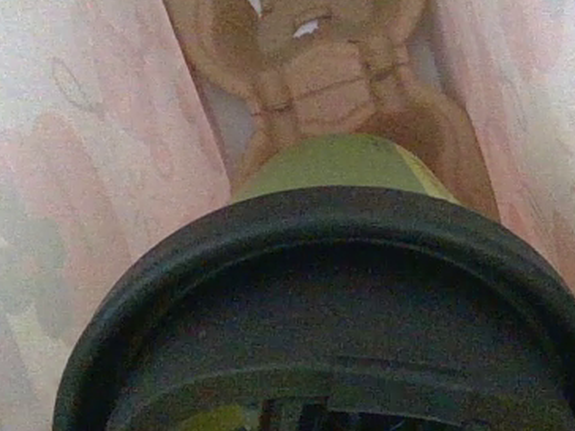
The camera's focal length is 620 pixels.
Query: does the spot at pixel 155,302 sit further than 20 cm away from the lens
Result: no
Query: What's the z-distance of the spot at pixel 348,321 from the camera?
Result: 7.4 cm
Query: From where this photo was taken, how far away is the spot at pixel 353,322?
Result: 7.3 cm
